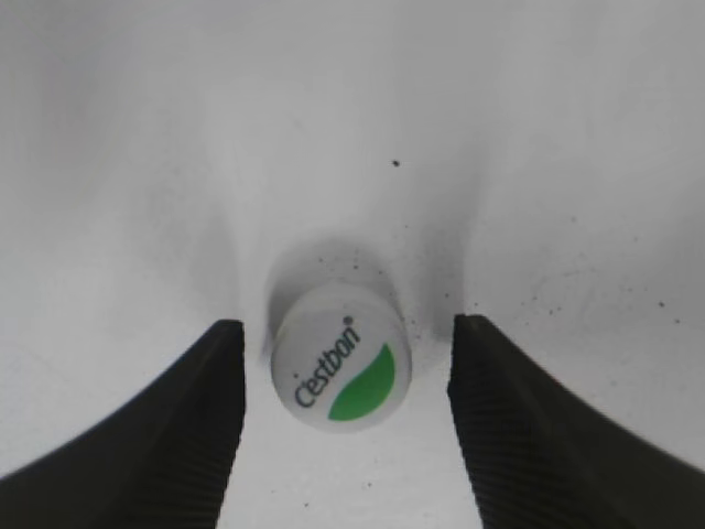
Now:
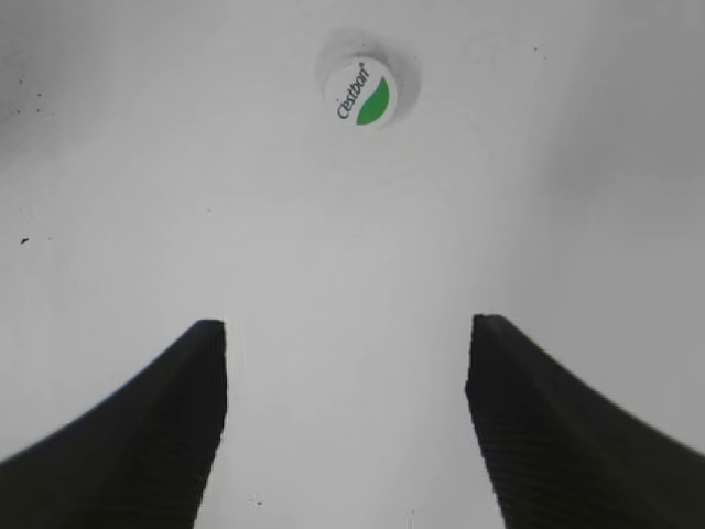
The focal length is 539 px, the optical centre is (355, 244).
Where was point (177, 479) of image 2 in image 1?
on the gripper
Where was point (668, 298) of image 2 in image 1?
out of view
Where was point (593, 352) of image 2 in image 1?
out of view
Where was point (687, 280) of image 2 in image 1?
out of view
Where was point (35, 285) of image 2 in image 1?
out of view
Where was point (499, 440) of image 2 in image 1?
on the gripper
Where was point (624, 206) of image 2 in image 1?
out of view
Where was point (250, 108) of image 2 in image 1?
[134, 354]
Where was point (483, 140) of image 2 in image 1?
hidden
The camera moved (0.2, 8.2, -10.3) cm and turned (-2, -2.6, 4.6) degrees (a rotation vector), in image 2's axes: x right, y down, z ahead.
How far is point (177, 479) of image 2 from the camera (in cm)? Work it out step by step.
Same point in image 1: it moves with the camera, so can't triangulate
Estimated depth ≈ 9.2 cm
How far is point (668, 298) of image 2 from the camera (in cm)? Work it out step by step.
Same point in image 1: out of view, so can't triangulate
Estimated depth ≈ 24.5 cm
